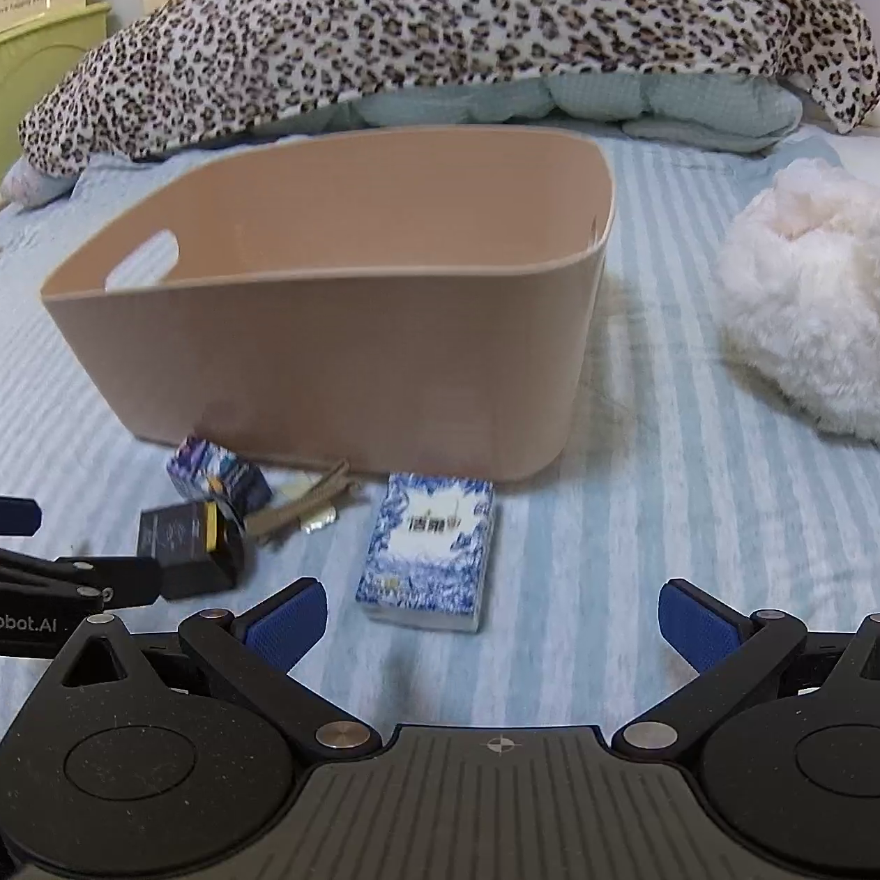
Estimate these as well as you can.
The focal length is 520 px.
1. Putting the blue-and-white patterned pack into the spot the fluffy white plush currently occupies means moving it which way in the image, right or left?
right
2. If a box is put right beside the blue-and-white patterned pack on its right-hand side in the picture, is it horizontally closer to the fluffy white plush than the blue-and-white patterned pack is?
yes
